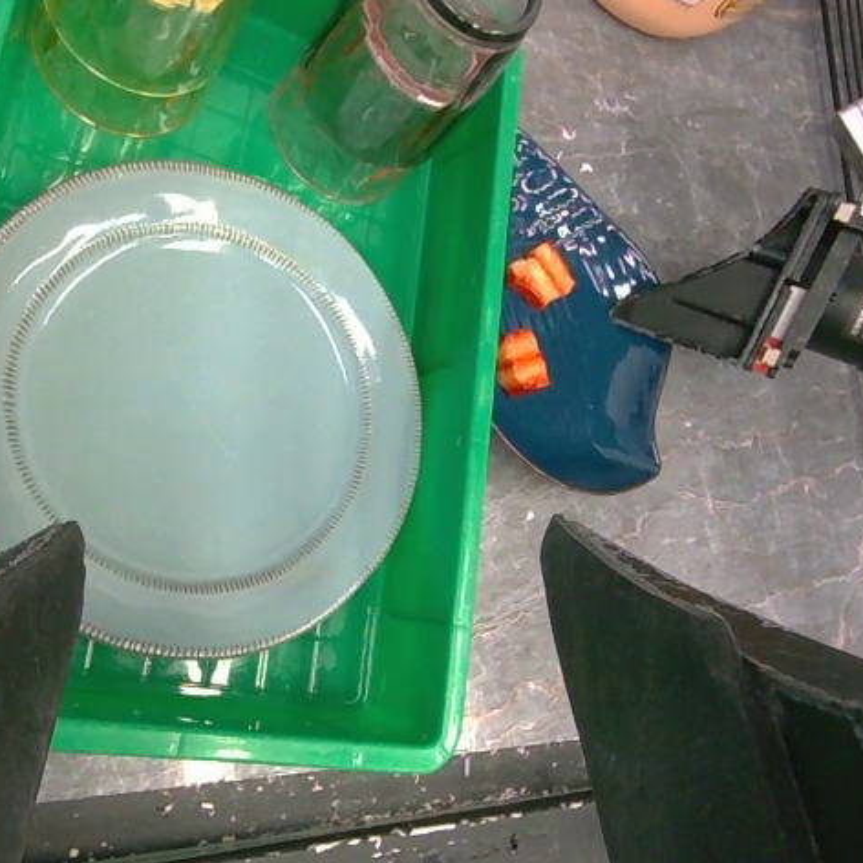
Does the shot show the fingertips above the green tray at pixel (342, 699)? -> Yep.
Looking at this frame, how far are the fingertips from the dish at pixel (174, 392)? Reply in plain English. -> The dish at pixel (174, 392) is located 218 mm from the end effector's fingertips.
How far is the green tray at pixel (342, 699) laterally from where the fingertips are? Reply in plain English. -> Taken left-right from the claw, the green tray at pixel (342, 699) is located 11 mm right.
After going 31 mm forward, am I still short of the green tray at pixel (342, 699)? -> yep
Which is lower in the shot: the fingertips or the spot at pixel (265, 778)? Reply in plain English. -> In the shot, the spot at pixel (265, 778) appears lower than the fingertips.
